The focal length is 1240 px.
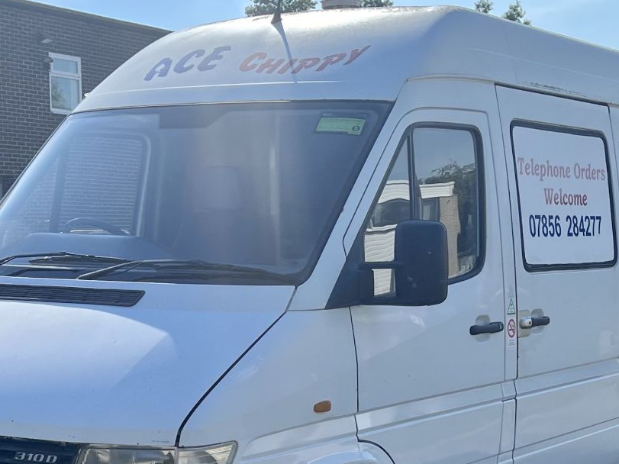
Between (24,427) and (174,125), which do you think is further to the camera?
(174,125)

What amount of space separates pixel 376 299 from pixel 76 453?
1.28 m

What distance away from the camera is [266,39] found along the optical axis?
553 cm

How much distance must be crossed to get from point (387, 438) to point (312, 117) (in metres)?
1.32

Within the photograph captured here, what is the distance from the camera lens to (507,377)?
17.9 feet

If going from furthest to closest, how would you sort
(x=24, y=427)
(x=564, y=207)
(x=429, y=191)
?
(x=564, y=207) → (x=429, y=191) → (x=24, y=427)

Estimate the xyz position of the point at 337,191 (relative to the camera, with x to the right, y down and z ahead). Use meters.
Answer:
(0.11, -0.15, 4.73)

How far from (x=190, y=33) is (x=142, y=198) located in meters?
1.07

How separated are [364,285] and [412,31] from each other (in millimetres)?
1263

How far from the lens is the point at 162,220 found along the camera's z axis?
4934 mm

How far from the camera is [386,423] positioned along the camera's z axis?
186 inches

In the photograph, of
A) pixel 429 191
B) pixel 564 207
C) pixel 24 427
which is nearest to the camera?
pixel 24 427

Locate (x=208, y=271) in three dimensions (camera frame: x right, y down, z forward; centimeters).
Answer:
(-37, 15, 460)

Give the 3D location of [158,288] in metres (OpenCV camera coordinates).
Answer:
(-0.55, 0.21, 4.56)

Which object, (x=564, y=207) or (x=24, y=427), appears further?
(x=564, y=207)

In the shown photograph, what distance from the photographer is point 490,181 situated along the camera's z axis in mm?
5455

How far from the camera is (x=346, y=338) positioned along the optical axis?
4.54 m

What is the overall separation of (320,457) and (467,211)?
56.4 inches

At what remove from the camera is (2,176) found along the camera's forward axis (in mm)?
23162

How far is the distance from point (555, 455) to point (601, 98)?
1947 millimetres

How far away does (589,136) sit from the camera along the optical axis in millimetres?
6449

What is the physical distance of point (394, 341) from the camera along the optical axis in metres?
4.76

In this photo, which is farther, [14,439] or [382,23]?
[382,23]
